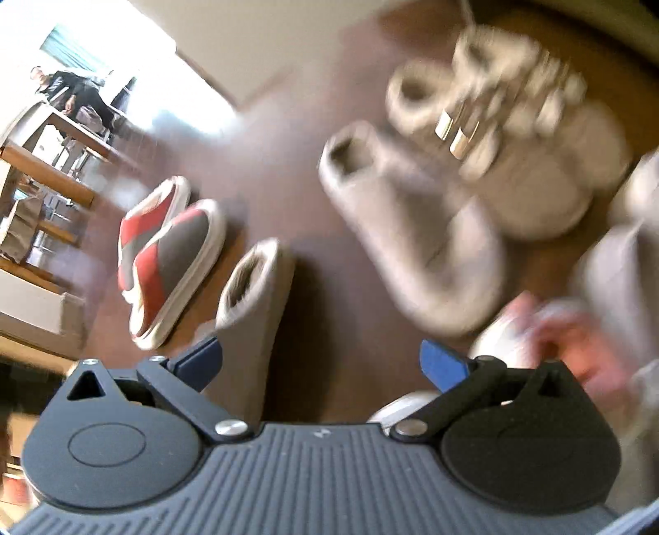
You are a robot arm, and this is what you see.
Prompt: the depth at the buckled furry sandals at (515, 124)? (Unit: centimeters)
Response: roughly 21.2 cm

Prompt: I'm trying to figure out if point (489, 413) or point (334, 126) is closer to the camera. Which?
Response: point (489, 413)

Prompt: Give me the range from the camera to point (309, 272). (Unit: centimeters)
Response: roughly 36.1 cm

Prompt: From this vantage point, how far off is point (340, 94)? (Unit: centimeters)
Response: roughly 46.0 cm

